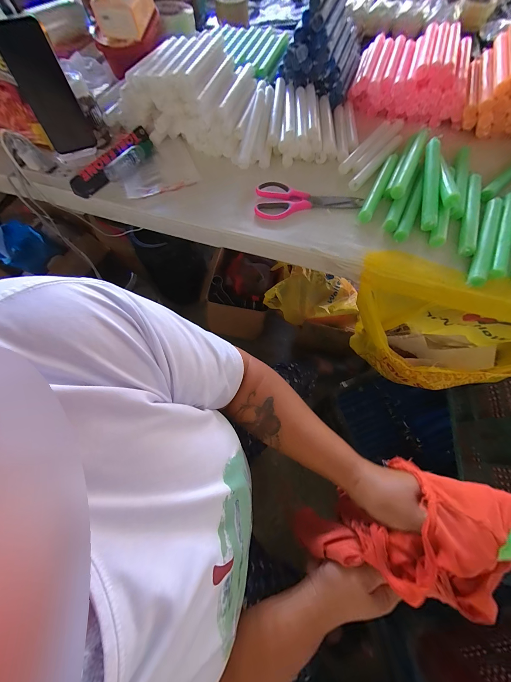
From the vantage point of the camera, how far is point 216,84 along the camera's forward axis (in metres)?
0.51

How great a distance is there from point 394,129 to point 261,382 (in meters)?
0.66

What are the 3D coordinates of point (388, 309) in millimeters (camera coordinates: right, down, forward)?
(262, -61, 476)

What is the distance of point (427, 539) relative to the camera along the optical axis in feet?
0.73

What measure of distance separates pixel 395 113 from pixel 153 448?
0.85 metres

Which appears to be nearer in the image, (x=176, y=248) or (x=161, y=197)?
(x=161, y=197)

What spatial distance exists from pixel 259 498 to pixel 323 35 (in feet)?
4.28

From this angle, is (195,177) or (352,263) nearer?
(352,263)

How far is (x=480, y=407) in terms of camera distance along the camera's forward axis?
0.62 m

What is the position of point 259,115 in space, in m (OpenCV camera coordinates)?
(0.009, -0.490, 0.525)

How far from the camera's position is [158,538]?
15.7 centimetres

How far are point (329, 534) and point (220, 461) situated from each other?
6.43 inches

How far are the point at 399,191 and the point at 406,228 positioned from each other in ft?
0.26

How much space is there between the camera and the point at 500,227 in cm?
41.3

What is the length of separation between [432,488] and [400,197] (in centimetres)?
45.9

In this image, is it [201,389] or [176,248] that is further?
[176,248]

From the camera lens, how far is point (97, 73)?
663 mm

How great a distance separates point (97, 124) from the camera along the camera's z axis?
1.783 ft

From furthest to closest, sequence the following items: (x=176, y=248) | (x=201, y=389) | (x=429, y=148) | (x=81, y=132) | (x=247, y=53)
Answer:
(x=176, y=248), (x=247, y=53), (x=81, y=132), (x=429, y=148), (x=201, y=389)

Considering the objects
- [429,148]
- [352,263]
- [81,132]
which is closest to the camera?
[352,263]

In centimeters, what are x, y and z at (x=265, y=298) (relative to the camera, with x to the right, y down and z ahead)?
(3.4, -14.3, 81.9)

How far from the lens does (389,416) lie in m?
0.90

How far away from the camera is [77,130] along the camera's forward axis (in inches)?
21.10
